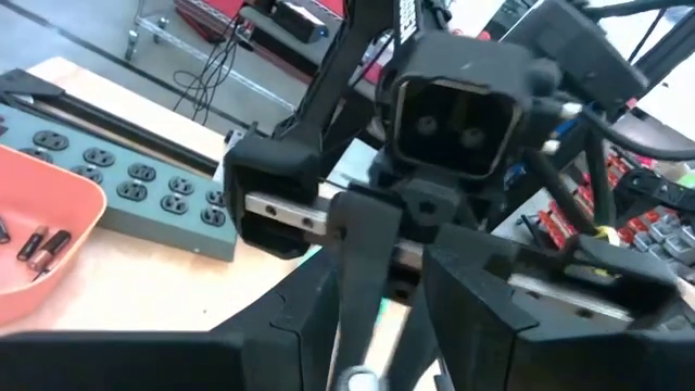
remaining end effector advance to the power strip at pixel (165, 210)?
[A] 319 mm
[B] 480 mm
A
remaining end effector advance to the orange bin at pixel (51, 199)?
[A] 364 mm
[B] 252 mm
B
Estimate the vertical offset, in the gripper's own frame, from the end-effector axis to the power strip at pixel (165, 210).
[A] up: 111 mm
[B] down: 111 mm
B
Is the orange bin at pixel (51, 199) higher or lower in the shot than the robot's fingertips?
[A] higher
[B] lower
A
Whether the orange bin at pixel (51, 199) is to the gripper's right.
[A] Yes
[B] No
B
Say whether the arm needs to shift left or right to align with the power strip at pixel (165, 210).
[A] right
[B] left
B
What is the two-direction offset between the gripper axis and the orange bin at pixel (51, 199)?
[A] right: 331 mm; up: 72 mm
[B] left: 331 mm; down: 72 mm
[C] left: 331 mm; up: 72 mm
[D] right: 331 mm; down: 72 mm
B
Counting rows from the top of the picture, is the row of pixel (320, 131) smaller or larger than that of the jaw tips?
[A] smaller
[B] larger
A
